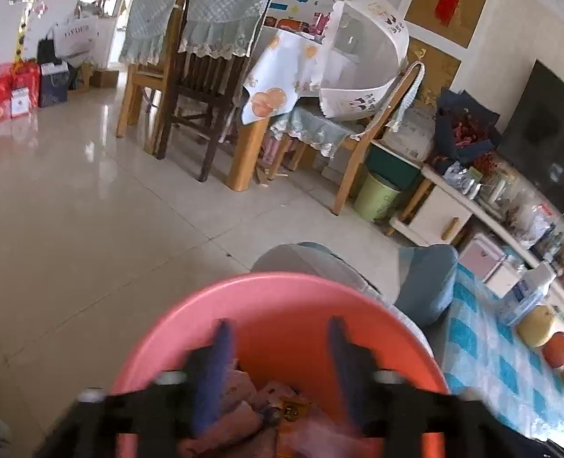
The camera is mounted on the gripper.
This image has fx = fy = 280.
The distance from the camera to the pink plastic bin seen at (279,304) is 0.195 m.
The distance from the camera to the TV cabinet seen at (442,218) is 1.256 m.
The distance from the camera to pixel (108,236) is 0.836 m.
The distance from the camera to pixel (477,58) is 1.069 m.
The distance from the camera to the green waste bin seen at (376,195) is 1.458 m.
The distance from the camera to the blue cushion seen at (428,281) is 0.386 m.
